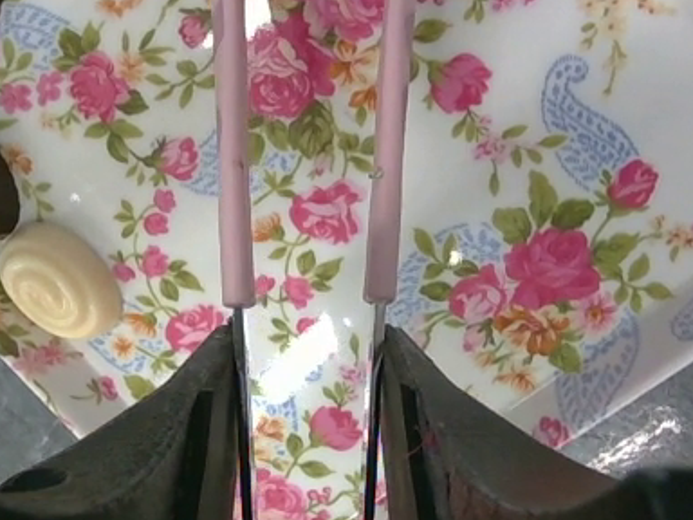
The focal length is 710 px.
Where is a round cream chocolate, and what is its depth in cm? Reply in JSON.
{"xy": [56, 278], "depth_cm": 19.6}
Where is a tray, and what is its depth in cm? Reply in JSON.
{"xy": [634, 154], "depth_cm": 18.6}
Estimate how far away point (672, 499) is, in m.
0.035
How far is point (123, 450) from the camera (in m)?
0.084
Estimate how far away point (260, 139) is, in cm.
19.4
